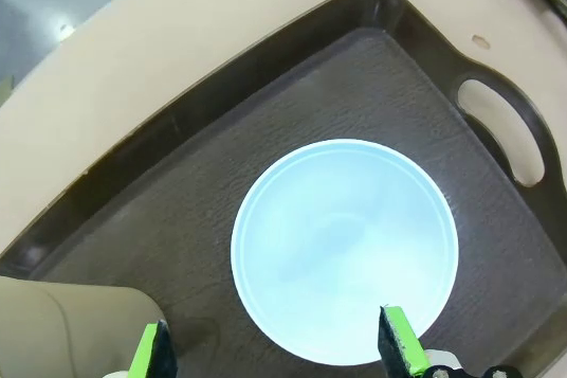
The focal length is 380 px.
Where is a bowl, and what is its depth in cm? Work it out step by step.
Pixel: (345, 249)
Edge pixels: (243, 305), (444, 196)
Size in pixels = sqrt((444 - 243)^2 + (305 - 196)^2) = 229 px
Real size: about 11.6 cm
Distance from the camera = focal length * real size / size in pixels = 380 * 11.6 / 229 = 19.2 cm
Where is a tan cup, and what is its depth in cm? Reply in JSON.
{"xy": [50, 342], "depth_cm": 11.6}
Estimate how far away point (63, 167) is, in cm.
27.0
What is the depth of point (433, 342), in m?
0.229
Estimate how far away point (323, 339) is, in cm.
18.3
